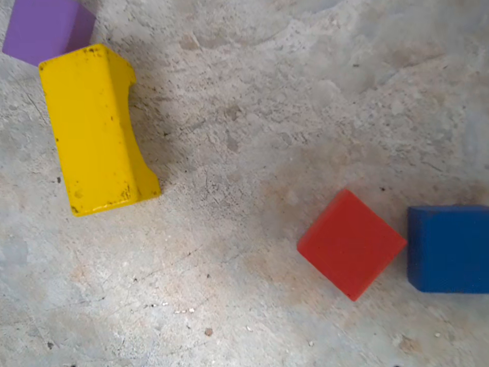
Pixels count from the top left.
To get to the red cube located at (350, 243), must the purple cube located at (51, 24) move right or left in the picture?
Answer:
right
Is the red cube located at (350, 243) narrow enough for a parallel gripper with a 1 cm stroke? (Y/N)
Answer:
N
Is the red cube located at (350, 243) to the right of the yellow brick located at (86, 78) or to the left of it, in the image?
Answer:
right
Please say whether the yellow brick located at (86, 78) is too wide for gripper fingers that open to 6 cm. (Y/N)
Answer:
N
is the yellow brick located at (86, 78) down or up from the red cube located at (350, 243) in the frame
Answer:
up
which way does the purple cube located at (51, 24) move in the image to get to the red cube located at (350, 243), up or down?
Answer:
down
